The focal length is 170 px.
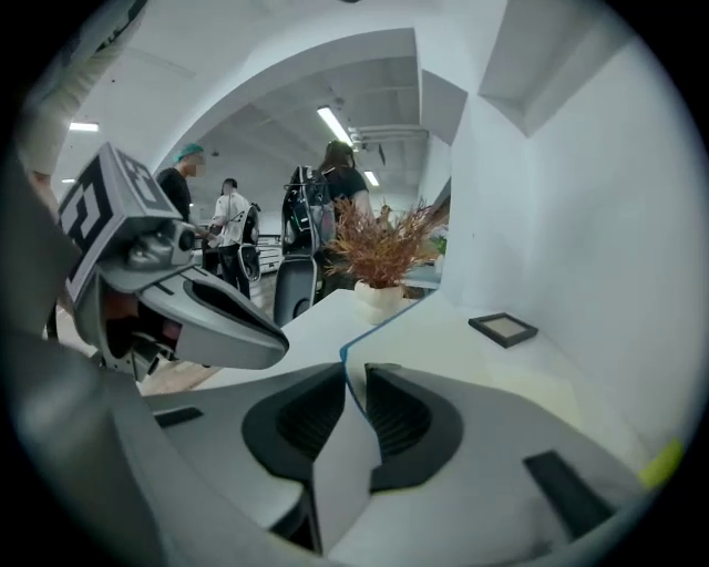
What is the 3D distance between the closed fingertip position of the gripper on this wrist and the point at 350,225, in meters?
0.262

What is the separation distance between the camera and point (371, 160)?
3402 mm

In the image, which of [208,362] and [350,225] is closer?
[208,362]

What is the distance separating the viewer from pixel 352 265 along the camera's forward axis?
0.338m

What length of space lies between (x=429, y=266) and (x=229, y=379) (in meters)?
1.423

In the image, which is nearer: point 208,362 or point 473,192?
point 208,362

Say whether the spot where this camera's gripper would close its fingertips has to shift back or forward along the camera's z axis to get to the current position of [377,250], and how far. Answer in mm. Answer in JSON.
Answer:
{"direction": "forward", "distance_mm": 190}

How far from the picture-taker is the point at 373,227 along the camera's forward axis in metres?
0.296

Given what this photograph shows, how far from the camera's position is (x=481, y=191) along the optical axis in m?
0.380

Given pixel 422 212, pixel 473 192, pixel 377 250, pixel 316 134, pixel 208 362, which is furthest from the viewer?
pixel 316 134

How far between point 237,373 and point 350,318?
0.801ft

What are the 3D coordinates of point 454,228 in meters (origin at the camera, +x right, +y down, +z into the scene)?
(0.431, -0.238, 0.650)

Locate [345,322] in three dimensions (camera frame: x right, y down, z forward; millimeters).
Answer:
(-23, 85, 353)

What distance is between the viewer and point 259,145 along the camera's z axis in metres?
2.700

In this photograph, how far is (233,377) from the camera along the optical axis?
0.581ft

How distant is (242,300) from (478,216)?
564 millimetres

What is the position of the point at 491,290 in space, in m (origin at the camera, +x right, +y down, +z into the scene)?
(0.411, 0.023, 0.427)

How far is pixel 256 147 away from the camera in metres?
2.746

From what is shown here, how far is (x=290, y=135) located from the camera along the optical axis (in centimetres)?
258.2

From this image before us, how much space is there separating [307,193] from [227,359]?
0.814 metres

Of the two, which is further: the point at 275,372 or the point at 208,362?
the point at 275,372

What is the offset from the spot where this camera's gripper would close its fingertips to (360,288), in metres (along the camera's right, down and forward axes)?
(0.017, -0.042, 0.252)

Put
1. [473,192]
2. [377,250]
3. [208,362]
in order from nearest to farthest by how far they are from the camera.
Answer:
[208,362]
[377,250]
[473,192]

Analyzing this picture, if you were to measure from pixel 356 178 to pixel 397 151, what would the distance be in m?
3.340

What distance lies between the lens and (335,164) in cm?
77.4

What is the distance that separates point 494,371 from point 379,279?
10.07 inches

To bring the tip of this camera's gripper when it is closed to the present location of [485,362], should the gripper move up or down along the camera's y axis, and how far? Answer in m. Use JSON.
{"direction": "down", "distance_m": 0.079}
